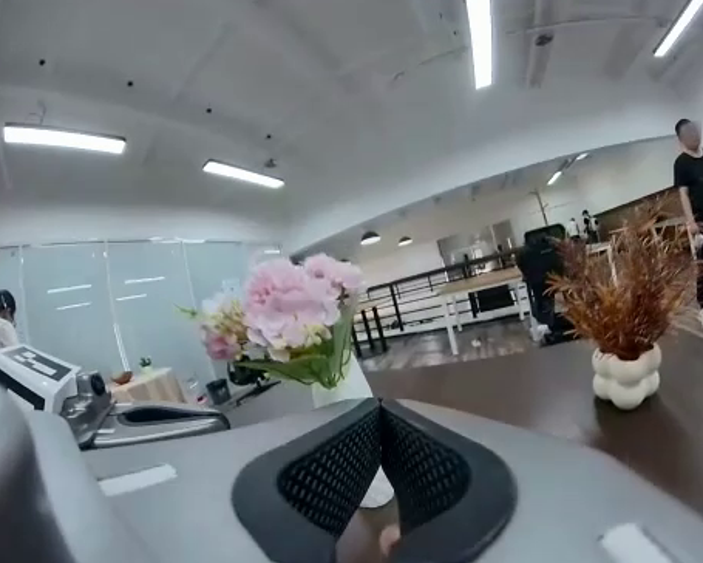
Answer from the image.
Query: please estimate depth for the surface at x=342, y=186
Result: about 4.05 m
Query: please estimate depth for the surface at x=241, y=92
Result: about 2.31 m
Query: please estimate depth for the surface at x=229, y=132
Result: about 2.87 m
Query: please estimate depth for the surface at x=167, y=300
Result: about 2.74 m
